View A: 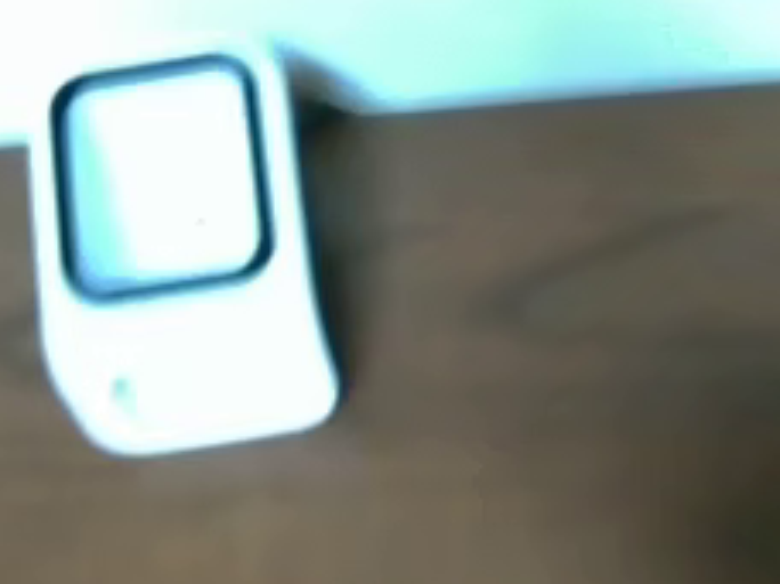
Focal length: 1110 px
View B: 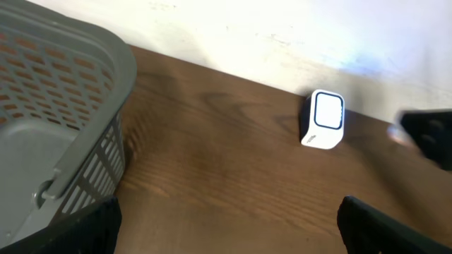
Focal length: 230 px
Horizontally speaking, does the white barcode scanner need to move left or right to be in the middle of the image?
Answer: Left
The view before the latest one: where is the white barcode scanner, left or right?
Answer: Left
